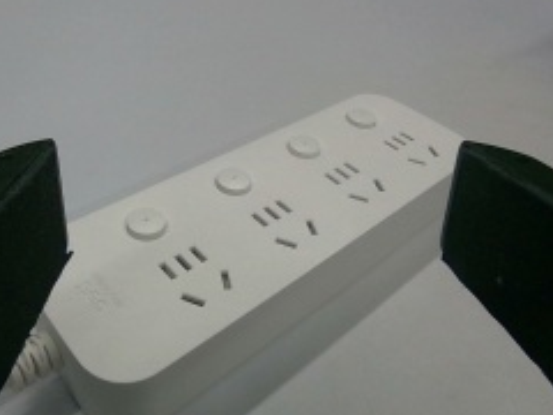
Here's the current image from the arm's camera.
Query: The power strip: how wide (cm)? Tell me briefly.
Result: To fit around the power strip, the fingers should spread 7.3 cm.
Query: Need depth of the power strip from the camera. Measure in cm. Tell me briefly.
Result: The z-distance from the camera to the power strip is 17.7 cm.
